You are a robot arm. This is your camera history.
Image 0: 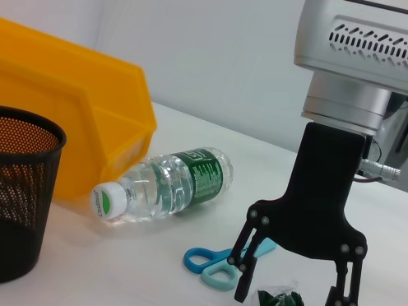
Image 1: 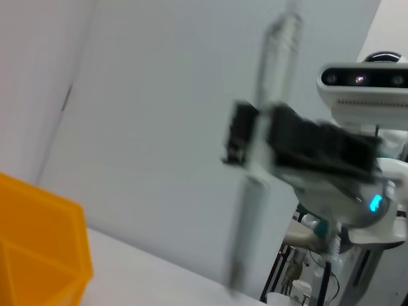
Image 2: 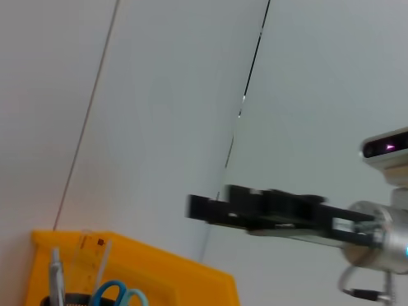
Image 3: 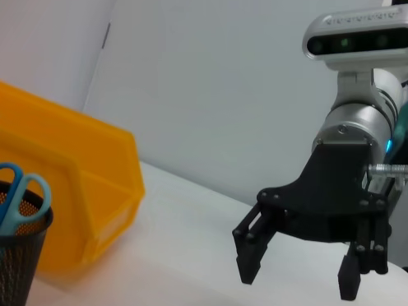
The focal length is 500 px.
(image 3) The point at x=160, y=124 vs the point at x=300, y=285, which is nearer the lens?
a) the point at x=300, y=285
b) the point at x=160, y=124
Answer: a
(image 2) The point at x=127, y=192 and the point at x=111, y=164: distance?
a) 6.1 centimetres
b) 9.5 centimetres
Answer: a
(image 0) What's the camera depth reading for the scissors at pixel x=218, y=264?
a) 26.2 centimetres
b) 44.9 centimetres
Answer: b
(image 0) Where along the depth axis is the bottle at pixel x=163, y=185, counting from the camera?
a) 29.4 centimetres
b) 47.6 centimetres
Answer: b
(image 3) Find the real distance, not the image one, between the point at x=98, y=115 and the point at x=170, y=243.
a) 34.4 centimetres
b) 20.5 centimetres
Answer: a
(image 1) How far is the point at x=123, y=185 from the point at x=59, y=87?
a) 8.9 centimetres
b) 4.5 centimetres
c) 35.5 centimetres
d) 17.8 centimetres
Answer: d
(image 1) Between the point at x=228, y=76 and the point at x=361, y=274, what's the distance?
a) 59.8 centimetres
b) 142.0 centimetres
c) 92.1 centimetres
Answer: b
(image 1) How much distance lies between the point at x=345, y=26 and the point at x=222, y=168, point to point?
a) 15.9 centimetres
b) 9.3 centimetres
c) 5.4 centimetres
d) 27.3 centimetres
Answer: d
